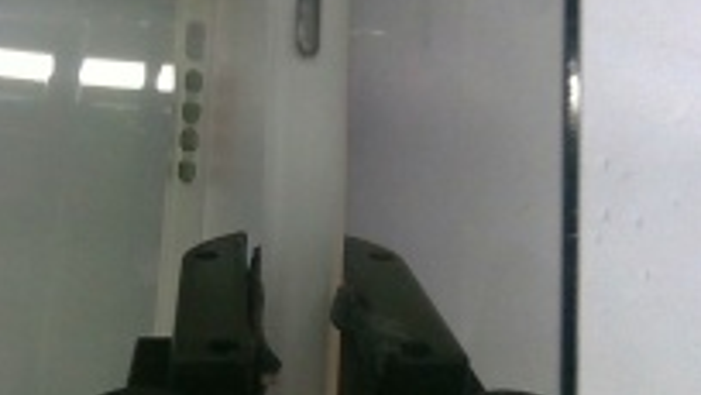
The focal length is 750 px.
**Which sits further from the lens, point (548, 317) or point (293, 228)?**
point (548, 317)

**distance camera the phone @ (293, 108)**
approx. 3.1 inches

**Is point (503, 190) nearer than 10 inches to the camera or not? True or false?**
true

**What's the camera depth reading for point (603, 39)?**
approx. 7.5 inches

